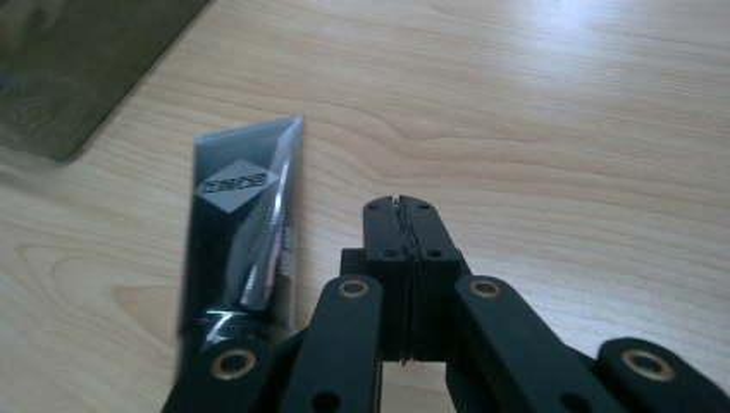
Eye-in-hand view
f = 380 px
Pulling the grey diamond label located at <229, 188> toward the side edge of the photo it's farthest from: left or right?
A: right
B: left
A
If only the left half of the picture were blacked out, would the black squeeze tube located at <241, 236> be mostly blacked out too?
A: no
B: yes
B
